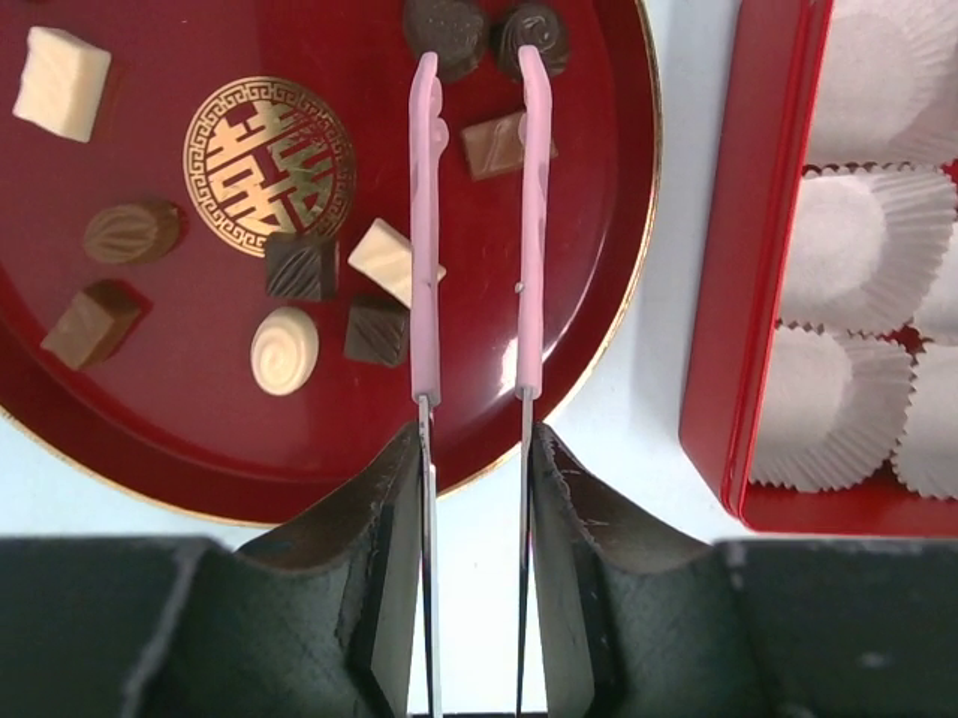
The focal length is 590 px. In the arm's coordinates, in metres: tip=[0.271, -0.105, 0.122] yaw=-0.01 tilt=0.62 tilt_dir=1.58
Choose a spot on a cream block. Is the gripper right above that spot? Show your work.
Cream block: at (65, 71)
Spot straight below the gripper: (483, 339)
Gap right in the image ≈ -0.153 m
Gap up in the image ≈ 0.105 m
Image right, in the arm's axes = (cos(yaw), sin(yaw)) = (cos(-0.01), sin(-0.01)) = (1.000, -0.010)
Image up, in the arm's axes = (-sin(yaw), cos(yaw)) = (0.010, 1.000)
Move = gap right × image right + gap up × image up = -0.153 × (1.000, -0.010) + 0.105 × (0.010, 1.000) = (-0.152, 0.107) m
New position = tip + move = (0.271, -0.105) + (-0.152, 0.107) = (0.119, 0.002) m
Distance to move = √((-0.152)² + 0.107²) = 0.186 m
Lined up (within 0.02 m)? 0.186 ≥ 0.02, so no
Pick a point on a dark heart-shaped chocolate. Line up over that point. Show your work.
Dark heart-shaped chocolate: at (451, 29)
Spot straight below the gripper: (483, 339)
Gap right in the image ≈ -0.010 m
Gap up in the image ≈ 0.118 m
Image right, in the arm's axes = (cos(yaw), sin(yaw)) = (cos(-0.01), sin(-0.01)) = (1.000, -0.010)
Image up, in the arm's axes = (-sin(yaw), cos(yaw)) = (0.010, 1.000)
Move = gap right × image right + gap up × image up = -0.010 × (1.000, -0.010) + 0.118 × (0.010, 1.000) = (-0.009, 0.118) m
New position = tip + move = (0.271, -0.105) + (-0.009, 0.118) = (0.262, 0.013) m
Distance to move = √((-0.009)² + 0.118²) = 0.118 m
Lined up to begin with (within 0.02 m)? 0.118 ≥ 0.02, so no
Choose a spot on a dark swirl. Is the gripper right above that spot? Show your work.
Dark swirl: at (530, 23)
Spot straight below the gripper: (483, 339)
Gap right in the image ≈ 0.018 m
Gap up in the image ≈ 0.119 m
Image right, in the arm's axes = (cos(yaw), sin(yaw)) = (cos(-0.01), sin(-0.01)) = (1.000, -0.010)
Image up, in the arm's axes = (-sin(yaw), cos(yaw)) = (0.010, 1.000)
Move = gap right × image right + gap up × image up = 0.018 × (1.000, -0.010) + 0.119 × (0.010, 1.000) = (0.019, 0.119) m
New position = tip + move = (0.271, -0.105) + (0.019, 0.119) = (0.290, 0.014) m
Distance to move = √(0.019² + 0.119²) = 0.121 m
Lined up (within 0.02 m)? 0.121 ≥ 0.02, so no
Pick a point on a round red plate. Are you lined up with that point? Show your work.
Round red plate: at (171, 419)
Spot straight below the gripper: (483, 339)
Gap right in the image ≈ -0.147 m
Gap up in the image ≈ -0.038 m
Image right, in the arm's axes = (cos(yaw), sin(yaw)) = (cos(-0.01), sin(-0.01)) = (1.000, -0.010)
Image up, in the arm's axes = (-sin(yaw), cos(yaw)) = (0.010, 1.000)
Move = gap right × image right + gap up × image up = -0.147 × (1.000, -0.010) + (-0.038) × (0.010, 1.000) = (-0.147, -0.037) m
New position = tip + move = (0.271, -0.105) + (-0.147, -0.037) = (0.124, -0.142) m
Distance to move = √((-0.147)² + (-0.037)²) = 0.152 m
Lined up (within 0.02 m)? 0.152 ≥ 0.02, so no
